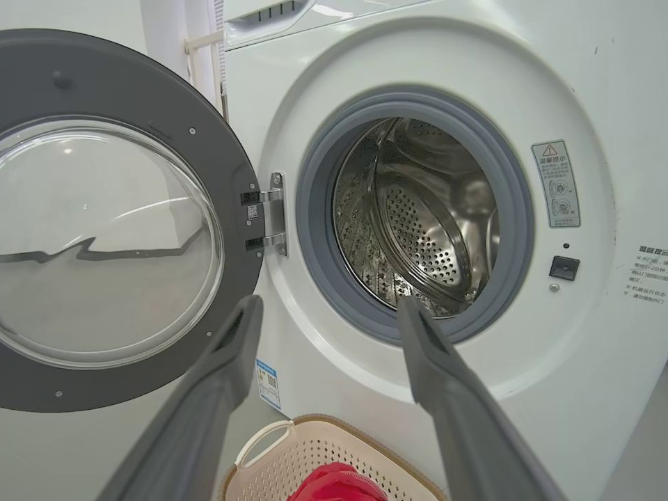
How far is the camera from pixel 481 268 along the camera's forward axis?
2.428ft

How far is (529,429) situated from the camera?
0.380 meters

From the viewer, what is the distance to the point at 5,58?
29.4 cm

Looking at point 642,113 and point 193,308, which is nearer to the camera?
point 642,113

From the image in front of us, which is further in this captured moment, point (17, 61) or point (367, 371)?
point (367, 371)

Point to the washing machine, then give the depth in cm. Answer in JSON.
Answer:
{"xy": [639, 106], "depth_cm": 25.8}

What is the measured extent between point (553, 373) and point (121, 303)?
49.2 cm

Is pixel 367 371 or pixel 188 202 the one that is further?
pixel 367 371

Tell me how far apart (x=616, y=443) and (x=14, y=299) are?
624 mm

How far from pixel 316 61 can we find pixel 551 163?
0.938 feet

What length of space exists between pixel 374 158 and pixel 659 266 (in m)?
0.519

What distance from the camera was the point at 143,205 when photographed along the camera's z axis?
38.9 cm

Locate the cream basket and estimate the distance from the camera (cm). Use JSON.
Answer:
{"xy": [264, 446], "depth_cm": 51.9}

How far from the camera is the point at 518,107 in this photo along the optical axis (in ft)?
1.044

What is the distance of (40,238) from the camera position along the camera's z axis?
0.332m

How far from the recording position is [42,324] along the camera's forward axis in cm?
35.9

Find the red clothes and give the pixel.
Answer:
[336,483]

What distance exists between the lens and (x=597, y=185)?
299mm

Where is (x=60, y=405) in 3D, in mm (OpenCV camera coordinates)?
(-341, 194, 401)

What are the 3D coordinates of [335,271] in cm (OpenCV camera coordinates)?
(0.0, 3.5, 56.8)
